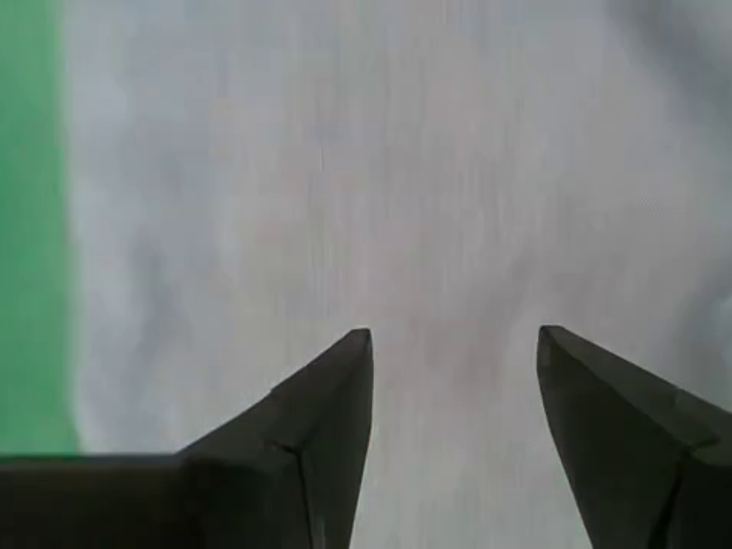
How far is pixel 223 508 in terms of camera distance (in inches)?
1.72

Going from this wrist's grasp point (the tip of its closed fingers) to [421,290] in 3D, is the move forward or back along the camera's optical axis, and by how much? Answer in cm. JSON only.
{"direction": "forward", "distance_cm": 6.2}

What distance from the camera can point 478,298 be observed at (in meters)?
0.165

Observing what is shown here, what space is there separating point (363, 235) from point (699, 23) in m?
0.126

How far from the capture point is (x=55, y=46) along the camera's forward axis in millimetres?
206

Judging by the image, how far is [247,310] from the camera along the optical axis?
186mm

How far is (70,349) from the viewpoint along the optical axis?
0.208m

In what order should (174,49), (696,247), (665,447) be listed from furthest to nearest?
(174,49) > (696,247) > (665,447)

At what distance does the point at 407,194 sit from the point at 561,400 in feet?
0.323

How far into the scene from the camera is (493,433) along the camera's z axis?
6.41 inches

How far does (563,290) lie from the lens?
6.19 inches

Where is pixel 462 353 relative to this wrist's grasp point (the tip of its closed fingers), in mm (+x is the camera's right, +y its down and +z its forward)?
(14, 8, 58)

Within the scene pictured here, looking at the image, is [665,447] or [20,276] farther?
[20,276]

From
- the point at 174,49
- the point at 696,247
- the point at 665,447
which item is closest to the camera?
the point at 665,447

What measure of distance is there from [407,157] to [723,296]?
0.111 metres

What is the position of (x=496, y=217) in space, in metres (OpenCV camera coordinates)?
(0.044, -0.019, 0.163)

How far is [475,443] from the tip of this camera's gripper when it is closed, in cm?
7.1

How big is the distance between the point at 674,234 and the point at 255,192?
144 millimetres

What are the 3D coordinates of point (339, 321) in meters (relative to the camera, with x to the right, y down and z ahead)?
(-0.009, 0.017, 0.177)

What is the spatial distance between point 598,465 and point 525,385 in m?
0.085

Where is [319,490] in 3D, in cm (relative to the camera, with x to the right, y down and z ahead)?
(-0.7, 3.1, 7.2)

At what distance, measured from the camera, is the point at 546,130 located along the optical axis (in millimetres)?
159

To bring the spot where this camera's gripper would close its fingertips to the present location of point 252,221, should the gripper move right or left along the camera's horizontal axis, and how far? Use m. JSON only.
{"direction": "left", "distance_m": 0.060}

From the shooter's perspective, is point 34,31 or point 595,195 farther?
point 34,31

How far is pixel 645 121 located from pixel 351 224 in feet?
0.336

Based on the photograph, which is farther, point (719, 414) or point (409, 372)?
point (409, 372)

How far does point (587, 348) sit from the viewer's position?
0.090m
